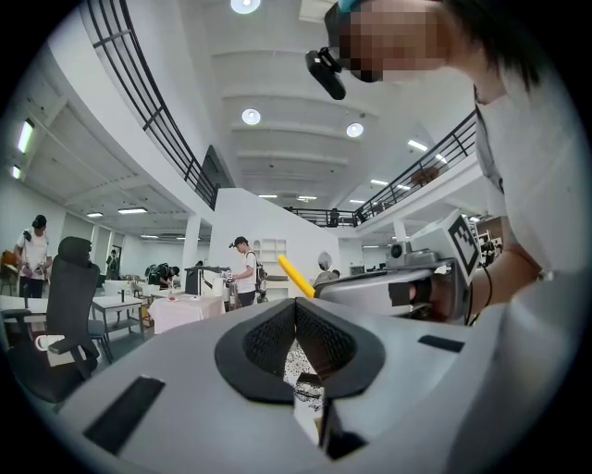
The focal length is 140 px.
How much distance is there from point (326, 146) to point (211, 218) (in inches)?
192.34

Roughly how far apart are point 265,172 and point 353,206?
566.7 cm

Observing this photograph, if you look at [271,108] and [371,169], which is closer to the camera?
[271,108]

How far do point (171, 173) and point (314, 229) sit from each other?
371.6 centimetres

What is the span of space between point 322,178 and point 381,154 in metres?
2.883

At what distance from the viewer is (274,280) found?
336.0cm

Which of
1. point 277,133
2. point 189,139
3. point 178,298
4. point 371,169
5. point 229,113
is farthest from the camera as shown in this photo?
point 371,169

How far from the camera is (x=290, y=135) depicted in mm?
4424

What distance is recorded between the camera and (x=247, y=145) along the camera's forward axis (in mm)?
4676

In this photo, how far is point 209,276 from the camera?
2.317 meters

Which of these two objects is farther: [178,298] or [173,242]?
[173,242]

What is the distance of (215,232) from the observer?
3695mm

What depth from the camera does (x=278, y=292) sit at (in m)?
3.305

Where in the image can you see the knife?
(297, 276)

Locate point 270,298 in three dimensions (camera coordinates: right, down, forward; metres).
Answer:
(-0.598, 1.555, 3.223)

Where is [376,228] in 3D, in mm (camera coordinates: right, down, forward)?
(3028, -264, 4788)

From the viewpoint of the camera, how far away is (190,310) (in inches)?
41.44

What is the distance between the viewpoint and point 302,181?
22.076 feet
